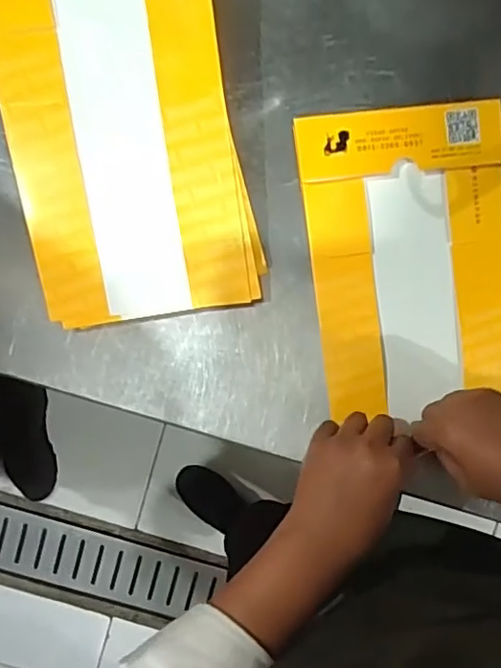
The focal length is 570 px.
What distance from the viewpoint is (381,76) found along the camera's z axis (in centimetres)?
49.6

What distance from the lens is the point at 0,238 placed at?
0.513 m

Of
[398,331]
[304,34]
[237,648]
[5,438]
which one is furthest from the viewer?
[5,438]

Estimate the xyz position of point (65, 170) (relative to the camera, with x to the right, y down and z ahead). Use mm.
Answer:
(-125, -108, 474)

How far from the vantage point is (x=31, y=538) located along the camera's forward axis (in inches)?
56.36

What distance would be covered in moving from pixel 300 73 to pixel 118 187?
0.545ft

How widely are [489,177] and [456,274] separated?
2.96 inches

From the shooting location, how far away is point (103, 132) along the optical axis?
1.545ft

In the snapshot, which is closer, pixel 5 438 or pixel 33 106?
pixel 33 106

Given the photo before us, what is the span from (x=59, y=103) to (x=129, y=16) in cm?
7.6

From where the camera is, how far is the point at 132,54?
47.0cm

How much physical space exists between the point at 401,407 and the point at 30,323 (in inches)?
11.83

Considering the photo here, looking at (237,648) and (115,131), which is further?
(115,131)

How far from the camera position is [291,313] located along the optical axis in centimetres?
46.6

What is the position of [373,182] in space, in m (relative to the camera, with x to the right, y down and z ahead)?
(0.096, -0.109, 0.454)

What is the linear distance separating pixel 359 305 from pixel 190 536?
1.046 meters

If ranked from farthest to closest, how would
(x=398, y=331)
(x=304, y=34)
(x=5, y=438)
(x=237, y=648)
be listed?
(x=5, y=438) > (x=304, y=34) > (x=398, y=331) > (x=237, y=648)

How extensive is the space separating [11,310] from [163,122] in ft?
0.609

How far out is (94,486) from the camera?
55.19 inches

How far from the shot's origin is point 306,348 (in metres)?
0.462

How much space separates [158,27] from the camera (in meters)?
0.469

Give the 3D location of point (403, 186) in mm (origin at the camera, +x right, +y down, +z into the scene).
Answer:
(120, -108, 452)

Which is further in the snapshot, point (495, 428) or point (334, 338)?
point (334, 338)
